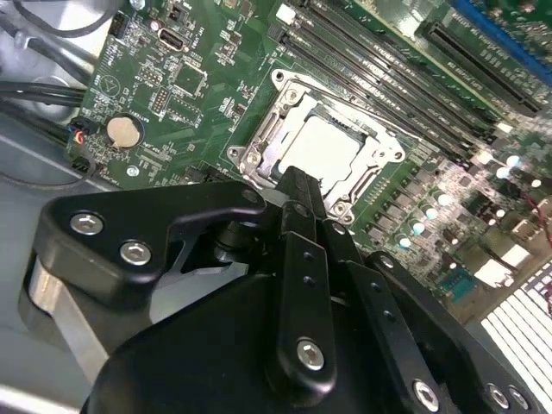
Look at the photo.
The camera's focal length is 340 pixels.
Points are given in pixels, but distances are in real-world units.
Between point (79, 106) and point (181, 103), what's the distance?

About 0.071 m.

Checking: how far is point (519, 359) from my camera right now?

Roughly 0.215 m.

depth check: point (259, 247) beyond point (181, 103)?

no

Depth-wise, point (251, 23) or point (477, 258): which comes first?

Going with point (251, 23).

